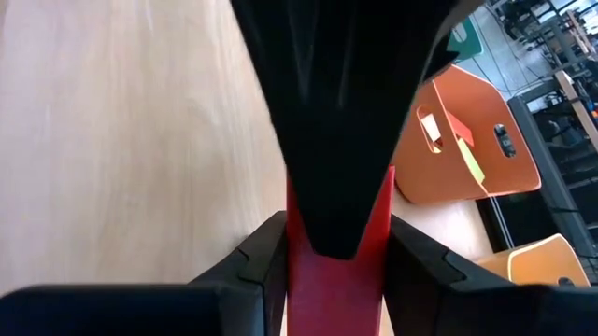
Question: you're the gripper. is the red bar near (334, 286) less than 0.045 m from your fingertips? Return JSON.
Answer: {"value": true}

